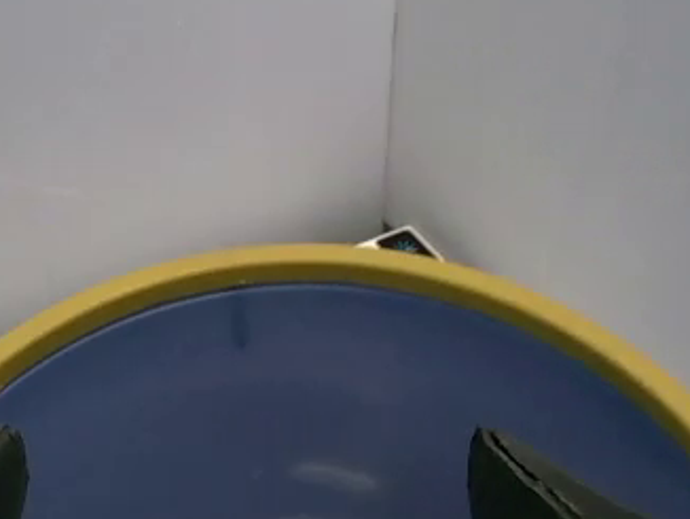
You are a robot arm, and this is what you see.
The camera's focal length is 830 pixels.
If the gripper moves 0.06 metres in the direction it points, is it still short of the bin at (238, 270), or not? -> yep
